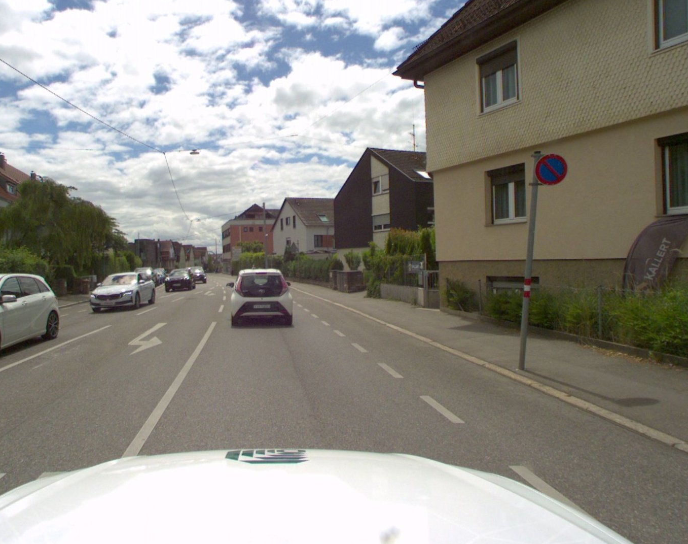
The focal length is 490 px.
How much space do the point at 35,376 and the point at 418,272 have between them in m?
12.5

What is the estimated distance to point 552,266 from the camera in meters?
11.9

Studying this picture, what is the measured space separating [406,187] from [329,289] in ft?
33.1

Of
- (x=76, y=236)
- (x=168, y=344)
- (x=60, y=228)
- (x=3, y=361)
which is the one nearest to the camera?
(x=3, y=361)

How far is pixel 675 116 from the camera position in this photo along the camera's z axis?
9.76 meters

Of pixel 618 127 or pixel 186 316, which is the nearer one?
pixel 618 127

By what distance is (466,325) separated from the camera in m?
11.8

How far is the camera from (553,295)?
10.1 metres

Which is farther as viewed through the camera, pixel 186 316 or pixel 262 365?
pixel 186 316

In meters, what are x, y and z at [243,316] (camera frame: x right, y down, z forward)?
(-2.63, 1.12, 12.16)

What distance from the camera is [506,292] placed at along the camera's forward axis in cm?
1135

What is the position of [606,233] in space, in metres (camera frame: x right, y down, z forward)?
(5.03, -0.77, 10.87)

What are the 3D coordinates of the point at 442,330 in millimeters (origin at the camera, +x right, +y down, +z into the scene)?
(1994, 1246, 11310)

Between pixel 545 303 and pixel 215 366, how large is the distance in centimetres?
631

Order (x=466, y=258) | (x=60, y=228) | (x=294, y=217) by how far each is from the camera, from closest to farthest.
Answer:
(x=466, y=258) < (x=60, y=228) < (x=294, y=217)

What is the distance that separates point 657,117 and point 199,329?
33.2 ft

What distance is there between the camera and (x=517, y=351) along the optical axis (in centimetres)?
858

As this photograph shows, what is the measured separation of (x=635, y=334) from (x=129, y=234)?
126 feet

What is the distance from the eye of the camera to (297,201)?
6900cm

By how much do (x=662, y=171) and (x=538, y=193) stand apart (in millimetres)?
2379

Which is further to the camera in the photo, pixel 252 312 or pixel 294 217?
pixel 294 217

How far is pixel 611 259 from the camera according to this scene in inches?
427

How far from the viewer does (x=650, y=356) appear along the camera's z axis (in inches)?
297
